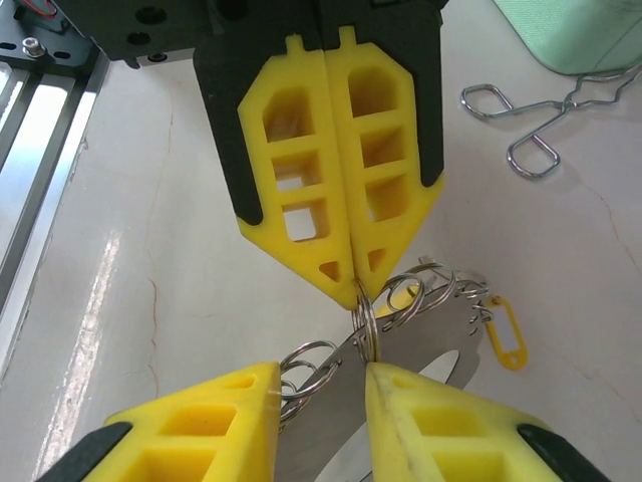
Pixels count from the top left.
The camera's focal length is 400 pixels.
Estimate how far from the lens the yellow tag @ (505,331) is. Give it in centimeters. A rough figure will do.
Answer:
approx. 26 centimeters
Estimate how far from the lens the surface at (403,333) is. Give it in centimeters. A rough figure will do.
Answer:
approx. 12 centimeters
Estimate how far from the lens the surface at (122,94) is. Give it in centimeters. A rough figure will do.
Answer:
approx. 29 centimeters
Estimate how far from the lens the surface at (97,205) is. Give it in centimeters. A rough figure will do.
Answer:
approx. 25 centimeters
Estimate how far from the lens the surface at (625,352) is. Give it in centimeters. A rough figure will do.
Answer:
approx. 27 centimeters
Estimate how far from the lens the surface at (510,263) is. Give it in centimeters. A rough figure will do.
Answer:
approx. 29 centimeters
